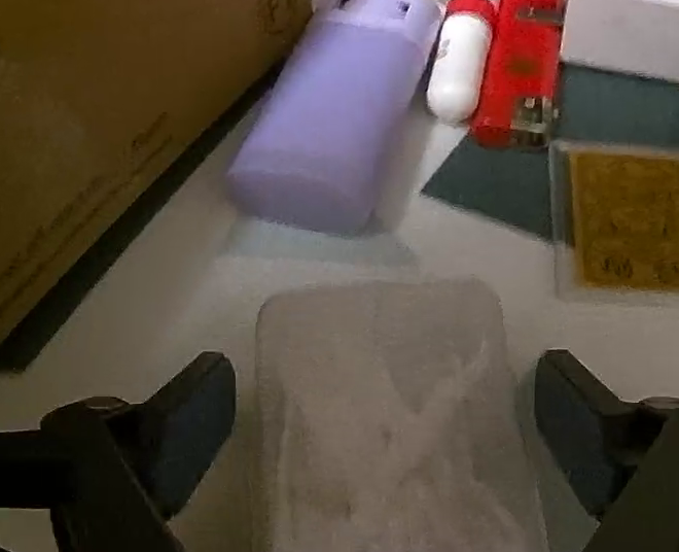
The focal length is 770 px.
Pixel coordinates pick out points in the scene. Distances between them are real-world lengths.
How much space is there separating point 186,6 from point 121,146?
0.04 meters

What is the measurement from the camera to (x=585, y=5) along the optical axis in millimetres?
226

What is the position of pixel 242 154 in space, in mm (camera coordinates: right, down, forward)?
(-26, -32, 202)

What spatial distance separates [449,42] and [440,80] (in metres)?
0.02

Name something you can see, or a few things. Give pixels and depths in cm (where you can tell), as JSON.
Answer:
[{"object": "box", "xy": [10, 84], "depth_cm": 15.2}, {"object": "white tube", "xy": [468, 43], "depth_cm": 23.3}, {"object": "card case", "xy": [638, 229], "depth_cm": 20.4}, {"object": "clear plastic case", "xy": [386, 393]}, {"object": "lilac case", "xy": [334, 110], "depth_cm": 20.8}, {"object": "white block", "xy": [638, 18], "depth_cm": 22.2}]

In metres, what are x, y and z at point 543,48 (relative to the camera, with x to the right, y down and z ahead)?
(0.067, -0.074, 0.239)

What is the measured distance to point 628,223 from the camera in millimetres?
204

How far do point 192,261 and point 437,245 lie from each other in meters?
0.07

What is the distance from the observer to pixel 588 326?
188 millimetres

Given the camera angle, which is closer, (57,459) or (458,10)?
(57,459)

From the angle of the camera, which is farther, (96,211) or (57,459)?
(96,211)

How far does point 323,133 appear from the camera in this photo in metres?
0.20

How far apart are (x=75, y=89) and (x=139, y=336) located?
64 millimetres

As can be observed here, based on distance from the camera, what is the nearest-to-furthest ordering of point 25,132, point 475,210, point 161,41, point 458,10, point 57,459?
point 57,459 → point 25,132 → point 161,41 → point 475,210 → point 458,10

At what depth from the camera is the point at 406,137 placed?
0.23m

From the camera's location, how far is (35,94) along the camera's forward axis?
16.0 centimetres

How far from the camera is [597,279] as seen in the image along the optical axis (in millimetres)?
195

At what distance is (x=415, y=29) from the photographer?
0.23 metres
